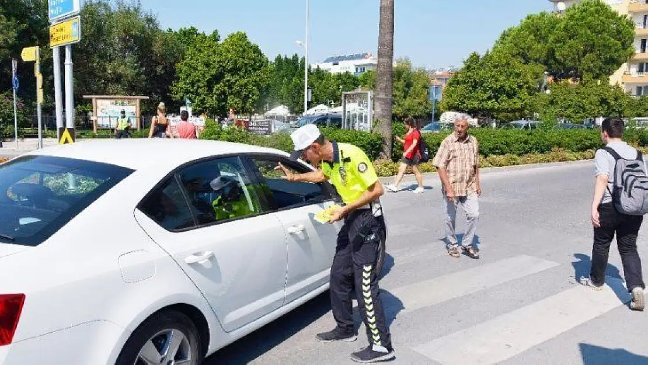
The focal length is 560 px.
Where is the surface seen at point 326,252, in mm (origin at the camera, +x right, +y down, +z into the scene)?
(21, 573, 4574)

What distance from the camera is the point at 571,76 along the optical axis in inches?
2018

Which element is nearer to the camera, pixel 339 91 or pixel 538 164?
pixel 538 164

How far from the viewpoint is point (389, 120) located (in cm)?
1484

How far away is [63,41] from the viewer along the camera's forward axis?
8.82 metres

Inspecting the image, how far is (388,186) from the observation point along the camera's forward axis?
12.3 meters

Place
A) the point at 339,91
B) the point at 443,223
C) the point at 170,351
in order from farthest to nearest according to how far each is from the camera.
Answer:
the point at 339,91 > the point at 443,223 > the point at 170,351

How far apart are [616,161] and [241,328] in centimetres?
365

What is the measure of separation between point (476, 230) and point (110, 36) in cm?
3760

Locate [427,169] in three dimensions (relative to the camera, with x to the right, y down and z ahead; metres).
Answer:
(2.83, -0.37, 15.36)

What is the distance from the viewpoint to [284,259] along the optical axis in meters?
3.99

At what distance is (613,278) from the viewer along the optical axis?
6125 millimetres

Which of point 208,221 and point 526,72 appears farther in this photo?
point 526,72

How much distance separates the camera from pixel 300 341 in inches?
170

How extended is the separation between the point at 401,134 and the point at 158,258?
13.7 metres

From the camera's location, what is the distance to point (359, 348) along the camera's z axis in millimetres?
4238

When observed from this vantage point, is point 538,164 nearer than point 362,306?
No

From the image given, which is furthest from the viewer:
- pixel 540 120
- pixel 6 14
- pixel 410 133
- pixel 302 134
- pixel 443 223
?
pixel 6 14

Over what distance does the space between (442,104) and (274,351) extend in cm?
3962

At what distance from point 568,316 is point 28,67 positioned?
39.1 metres

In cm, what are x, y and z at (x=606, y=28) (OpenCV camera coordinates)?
(2488, -1354, 4931)

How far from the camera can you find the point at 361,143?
14000 millimetres

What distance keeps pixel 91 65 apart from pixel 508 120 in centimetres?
2937
